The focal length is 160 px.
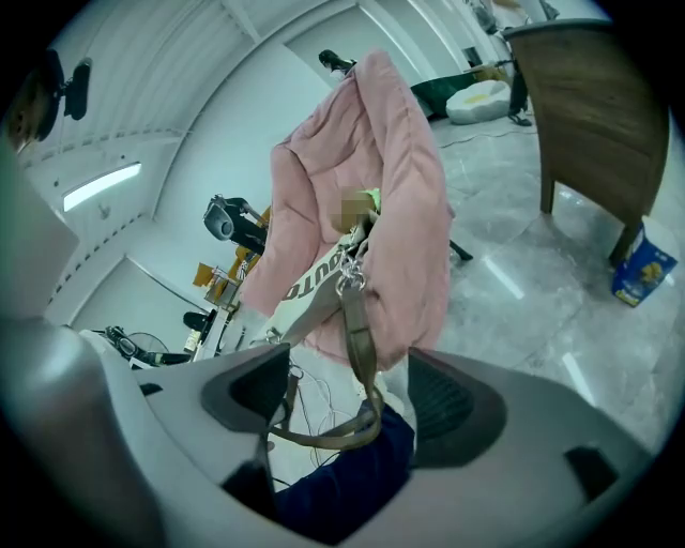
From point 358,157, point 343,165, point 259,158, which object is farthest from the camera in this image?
point 259,158

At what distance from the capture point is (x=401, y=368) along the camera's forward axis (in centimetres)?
57.7

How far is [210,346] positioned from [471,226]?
3.045 metres

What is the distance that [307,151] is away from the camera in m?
0.531

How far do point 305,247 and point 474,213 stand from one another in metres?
0.908

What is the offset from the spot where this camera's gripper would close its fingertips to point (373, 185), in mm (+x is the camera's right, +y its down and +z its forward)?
(95, -311, 348)

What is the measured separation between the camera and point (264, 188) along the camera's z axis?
2409 mm

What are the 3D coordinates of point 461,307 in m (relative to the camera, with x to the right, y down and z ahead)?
(0.474, 0.151, 0.558)

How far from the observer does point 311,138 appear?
0.487 m

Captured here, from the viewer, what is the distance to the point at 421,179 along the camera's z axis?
18.0cm

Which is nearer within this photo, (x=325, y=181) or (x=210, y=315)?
(x=325, y=181)

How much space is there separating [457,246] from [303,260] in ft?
2.100

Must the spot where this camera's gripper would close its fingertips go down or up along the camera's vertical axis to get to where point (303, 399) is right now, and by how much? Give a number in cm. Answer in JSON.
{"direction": "down", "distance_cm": 70.3}

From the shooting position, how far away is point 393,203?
0.605ft

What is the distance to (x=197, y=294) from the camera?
100.06 inches

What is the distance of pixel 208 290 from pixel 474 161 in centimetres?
427.3

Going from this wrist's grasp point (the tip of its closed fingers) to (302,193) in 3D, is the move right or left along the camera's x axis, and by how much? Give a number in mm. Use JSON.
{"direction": "left", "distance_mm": 163}

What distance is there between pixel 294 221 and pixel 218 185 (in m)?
2.810

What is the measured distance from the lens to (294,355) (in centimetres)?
105.0

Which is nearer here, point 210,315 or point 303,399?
point 303,399

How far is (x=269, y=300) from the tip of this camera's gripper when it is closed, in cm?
47.7

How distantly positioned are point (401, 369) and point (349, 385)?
0.277 metres

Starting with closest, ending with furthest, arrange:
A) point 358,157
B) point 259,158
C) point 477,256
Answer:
point 358,157 < point 477,256 < point 259,158

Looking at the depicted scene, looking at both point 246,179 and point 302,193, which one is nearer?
point 302,193

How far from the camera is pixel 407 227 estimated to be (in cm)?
16.2

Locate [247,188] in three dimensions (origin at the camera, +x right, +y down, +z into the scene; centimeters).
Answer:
(-163.7, -138.9, 234.1)

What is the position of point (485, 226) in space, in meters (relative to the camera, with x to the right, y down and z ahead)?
(0.714, -0.223, 0.647)
